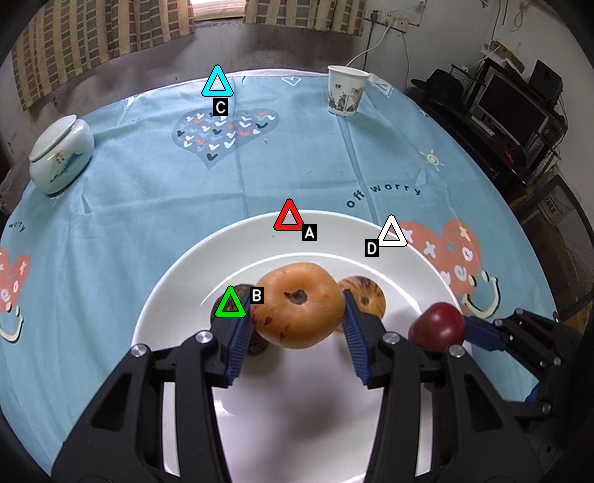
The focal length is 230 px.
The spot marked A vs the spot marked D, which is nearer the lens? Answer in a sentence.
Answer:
Comparing the spot marked A and the spot marked D, the smaller distance from the camera belongs to the spot marked A.
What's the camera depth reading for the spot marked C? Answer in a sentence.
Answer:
The range from the camera to the spot marked C is 384mm.
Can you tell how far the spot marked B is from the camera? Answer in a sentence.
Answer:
The camera is separated from the spot marked B by 141mm.
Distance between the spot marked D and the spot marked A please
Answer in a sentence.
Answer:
The distance of the spot marked D from the spot marked A is about 116mm.
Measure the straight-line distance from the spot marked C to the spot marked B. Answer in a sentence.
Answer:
The vector from the spot marked C to the spot marked B has a length of 464mm.
